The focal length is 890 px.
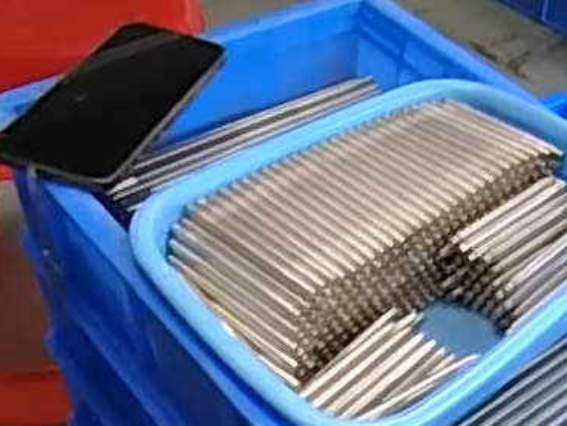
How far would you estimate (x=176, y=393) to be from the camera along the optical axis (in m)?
0.529

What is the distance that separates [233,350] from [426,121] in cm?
23.7

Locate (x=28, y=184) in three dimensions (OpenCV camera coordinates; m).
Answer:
(-0.142, -0.015, 0.535)

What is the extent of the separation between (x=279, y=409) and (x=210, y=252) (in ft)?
0.394

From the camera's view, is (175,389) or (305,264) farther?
(175,389)

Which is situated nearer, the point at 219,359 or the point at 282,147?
the point at 219,359

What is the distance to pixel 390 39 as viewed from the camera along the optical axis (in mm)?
683

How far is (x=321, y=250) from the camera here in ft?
1.590

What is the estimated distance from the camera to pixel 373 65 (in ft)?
2.358

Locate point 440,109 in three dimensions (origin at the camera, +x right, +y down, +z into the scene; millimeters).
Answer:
(105, -69, 594)

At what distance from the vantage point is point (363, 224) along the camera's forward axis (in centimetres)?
50.6

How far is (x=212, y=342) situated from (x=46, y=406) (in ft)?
1.619

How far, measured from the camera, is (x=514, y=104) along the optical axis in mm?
596

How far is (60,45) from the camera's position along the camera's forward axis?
27.42 inches

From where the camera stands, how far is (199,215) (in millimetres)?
497

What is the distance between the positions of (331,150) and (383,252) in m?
0.091

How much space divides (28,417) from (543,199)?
1.822 ft

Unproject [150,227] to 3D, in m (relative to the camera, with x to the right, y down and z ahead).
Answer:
(-0.068, 0.008, 0.485)

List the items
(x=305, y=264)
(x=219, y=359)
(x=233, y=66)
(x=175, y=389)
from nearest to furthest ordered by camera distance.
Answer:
(x=219, y=359), (x=305, y=264), (x=175, y=389), (x=233, y=66)

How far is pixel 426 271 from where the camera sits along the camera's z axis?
53.0cm

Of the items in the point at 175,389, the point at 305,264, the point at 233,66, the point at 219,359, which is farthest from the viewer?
the point at 233,66

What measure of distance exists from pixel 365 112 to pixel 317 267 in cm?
15.4

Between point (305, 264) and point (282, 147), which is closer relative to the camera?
point (305, 264)
